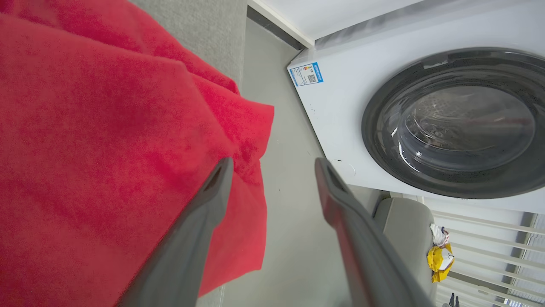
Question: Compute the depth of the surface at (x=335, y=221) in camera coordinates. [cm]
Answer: 7.9 centimeters

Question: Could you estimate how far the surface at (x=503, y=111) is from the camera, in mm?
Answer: 422 millimeters

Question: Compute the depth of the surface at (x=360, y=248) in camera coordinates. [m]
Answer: 0.062 meters

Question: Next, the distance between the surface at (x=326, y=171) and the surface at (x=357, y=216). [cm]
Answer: 2.5 centimeters

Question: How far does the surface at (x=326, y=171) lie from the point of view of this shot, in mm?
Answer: 92 millimeters

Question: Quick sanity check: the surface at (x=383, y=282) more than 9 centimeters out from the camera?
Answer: Nope

